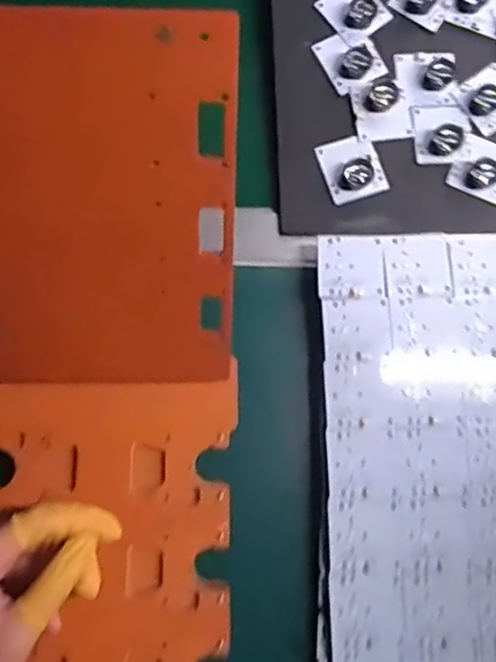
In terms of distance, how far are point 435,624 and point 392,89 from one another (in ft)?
1.20

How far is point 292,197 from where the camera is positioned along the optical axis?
494 mm

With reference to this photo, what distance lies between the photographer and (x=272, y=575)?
577mm

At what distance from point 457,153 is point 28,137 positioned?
0.33m

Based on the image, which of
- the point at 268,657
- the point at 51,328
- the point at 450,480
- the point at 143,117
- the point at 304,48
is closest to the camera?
the point at 143,117

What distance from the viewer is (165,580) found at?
42.9 centimetres

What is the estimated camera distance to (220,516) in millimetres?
434

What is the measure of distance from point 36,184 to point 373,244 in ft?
0.79

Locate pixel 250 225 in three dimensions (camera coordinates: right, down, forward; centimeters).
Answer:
(0.2, -8.2, 49.7)

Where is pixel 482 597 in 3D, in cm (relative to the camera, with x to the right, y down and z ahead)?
(14.9, 16.6, 44.4)

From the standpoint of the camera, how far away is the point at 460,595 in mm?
444

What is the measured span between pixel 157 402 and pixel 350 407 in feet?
0.43

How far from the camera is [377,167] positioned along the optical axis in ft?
1.63

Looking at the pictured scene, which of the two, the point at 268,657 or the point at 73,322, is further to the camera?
the point at 268,657

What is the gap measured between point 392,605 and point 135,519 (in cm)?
17.1

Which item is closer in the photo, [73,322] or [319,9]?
[73,322]

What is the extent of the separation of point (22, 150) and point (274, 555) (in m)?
0.40

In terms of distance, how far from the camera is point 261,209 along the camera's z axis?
1.637ft

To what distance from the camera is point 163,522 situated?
0.43 metres

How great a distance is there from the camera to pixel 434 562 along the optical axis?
0.45 m

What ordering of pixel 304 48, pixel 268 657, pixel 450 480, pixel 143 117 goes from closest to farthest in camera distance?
pixel 143 117
pixel 450 480
pixel 304 48
pixel 268 657

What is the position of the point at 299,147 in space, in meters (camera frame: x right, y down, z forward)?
(0.040, -0.142, 0.497)
